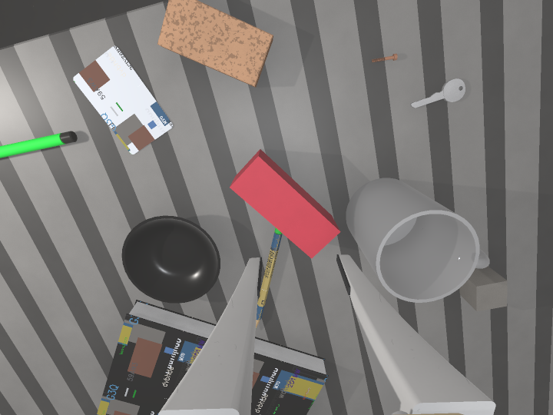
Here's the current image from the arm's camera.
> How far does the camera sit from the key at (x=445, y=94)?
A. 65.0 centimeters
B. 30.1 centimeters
B.
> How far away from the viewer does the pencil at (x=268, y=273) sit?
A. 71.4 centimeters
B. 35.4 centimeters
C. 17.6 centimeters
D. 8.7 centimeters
B.
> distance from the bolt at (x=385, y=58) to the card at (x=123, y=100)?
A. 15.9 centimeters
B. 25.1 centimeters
B.
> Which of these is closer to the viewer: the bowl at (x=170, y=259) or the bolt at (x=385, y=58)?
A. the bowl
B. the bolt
B.
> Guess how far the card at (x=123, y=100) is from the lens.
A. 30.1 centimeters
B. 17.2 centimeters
A.
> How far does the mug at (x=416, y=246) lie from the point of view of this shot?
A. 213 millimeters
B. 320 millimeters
B.
